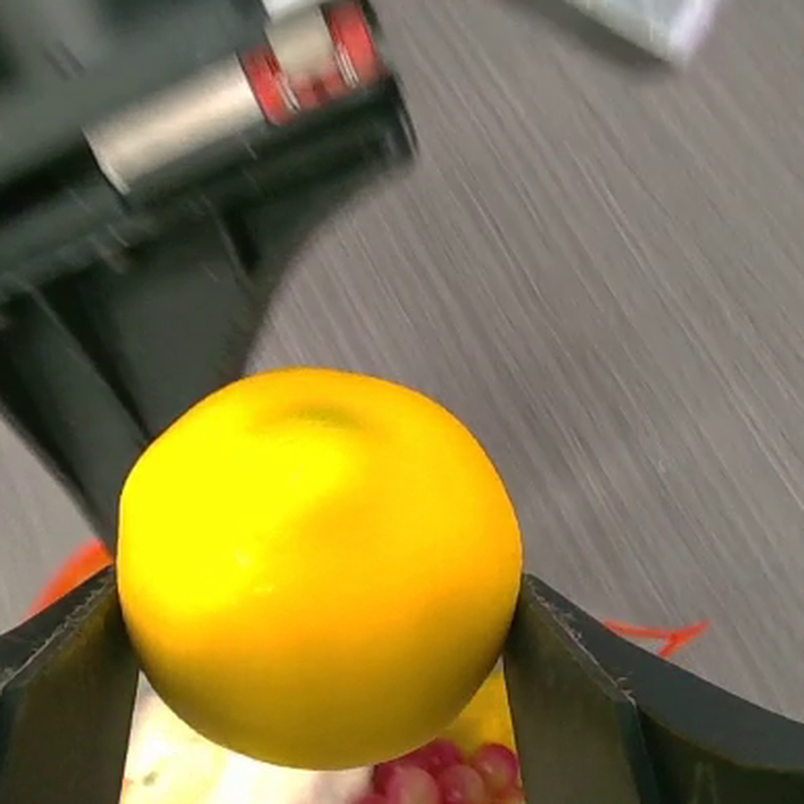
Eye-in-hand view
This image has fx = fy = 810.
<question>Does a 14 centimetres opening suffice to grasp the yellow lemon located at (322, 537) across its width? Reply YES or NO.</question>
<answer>YES.</answer>
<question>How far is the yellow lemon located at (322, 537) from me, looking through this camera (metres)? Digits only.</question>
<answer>0.109</answer>
